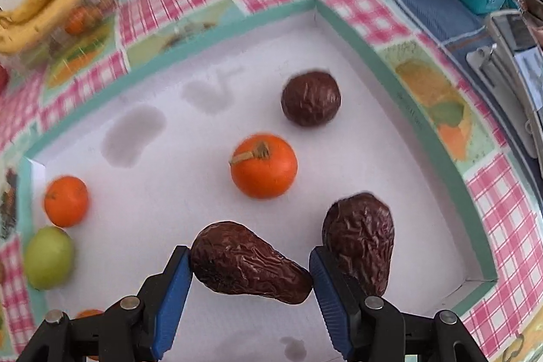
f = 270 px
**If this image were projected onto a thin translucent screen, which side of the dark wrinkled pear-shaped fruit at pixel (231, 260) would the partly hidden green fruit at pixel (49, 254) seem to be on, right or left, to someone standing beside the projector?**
Left.

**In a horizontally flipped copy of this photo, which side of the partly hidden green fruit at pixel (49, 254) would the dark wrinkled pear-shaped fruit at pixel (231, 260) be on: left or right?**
Left.

